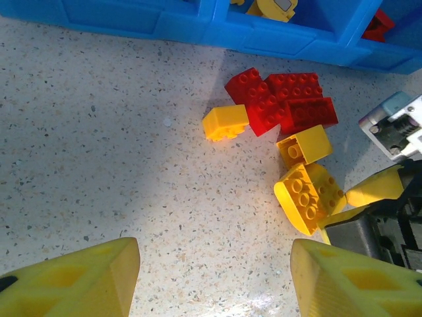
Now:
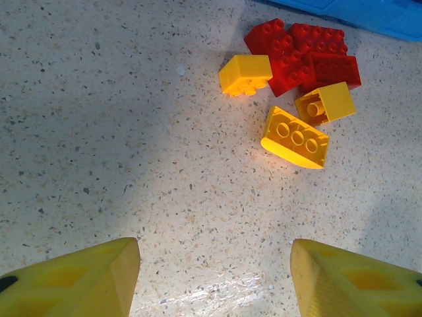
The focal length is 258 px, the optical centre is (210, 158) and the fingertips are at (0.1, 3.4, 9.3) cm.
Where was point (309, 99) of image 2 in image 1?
[288, 142]
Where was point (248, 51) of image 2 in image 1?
[229, 97]
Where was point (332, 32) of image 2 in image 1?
[306, 77]
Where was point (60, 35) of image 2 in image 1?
[61, 103]
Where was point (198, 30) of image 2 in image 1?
[182, 84]
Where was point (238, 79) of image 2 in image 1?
[217, 129]
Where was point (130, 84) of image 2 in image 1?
[123, 139]
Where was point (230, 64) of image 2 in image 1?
[210, 115]
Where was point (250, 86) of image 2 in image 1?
[229, 133]
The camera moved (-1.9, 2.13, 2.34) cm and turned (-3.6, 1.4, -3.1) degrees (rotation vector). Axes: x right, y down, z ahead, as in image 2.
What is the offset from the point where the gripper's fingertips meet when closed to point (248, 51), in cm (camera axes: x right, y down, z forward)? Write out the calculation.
In image 1: (229, 97)
Lens distortion: small
Without the rotation = (229, 97) rotated by (3.6, -1.4, 3.1) degrees = (227, 81)
Shift in y = 81 - 51 = 30 px
Pixels from centre = 81 - 158 = -77 px
Depth = (focal length · move down - pixels from centre · move ahead) / shift = (258 · 2.13 - (-77) · 2.34) / 30 = (549.54 - (-180.18)) / 30 = 729.72 / 30 = 24.3 cm
Right of the camera = (x - centre x) · depth / focal length = (248 - 210) · 24.3 / 258 = 3.6 cm
Down from the camera = (y - centre y) · depth / focal length = (51 - 158) · 24.3 / 258 = -10.1 cm
From the fingertips = (right, down, depth) - fingertips = (3.6, -10.1, 24.3) - (0.1, 3.4, 9.3) = (3.5, -13.5, 15.0) cm
If I closed now, would that point be between the fingertips? no
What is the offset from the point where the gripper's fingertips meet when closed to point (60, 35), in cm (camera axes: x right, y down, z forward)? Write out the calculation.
In image 1: (61, 103)
Lens distortion: small
Without the rotation = (61, 103) rotated by (3.6, -1.4, 3.1) degrees = (54, 76)
Shift in y = 76 - 35 = 41 px
Pixels from centre = 76 - 158 = -82 px
Depth = (focal length · move down - pixels from centre · move ahead) / shift = (258 · 2.13 - (-82) · 2.34) / 41 = (549.54 - (-191.88)) / 41 = 741.42 / 41 = 18.1 cm
Right of the camera ≈ -10.7 cm
Down from the camera ≈ -8.7 cm
From the fingertips = (right, down, depth) - fingertips = (-10.7, -8.7, 18.1) - (0.1, 3.4, 9.3) = (-10.8, -12.1, 8.8) cm
If I closed now, would that point be between the fingertips? no
